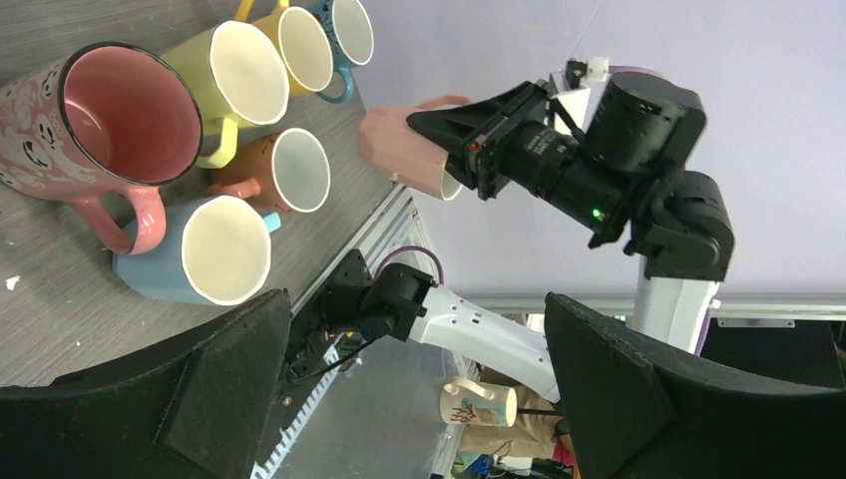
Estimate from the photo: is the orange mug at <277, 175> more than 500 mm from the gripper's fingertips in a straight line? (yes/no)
no
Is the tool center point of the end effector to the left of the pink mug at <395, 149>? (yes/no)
no
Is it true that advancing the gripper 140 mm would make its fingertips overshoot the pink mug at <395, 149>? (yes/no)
no
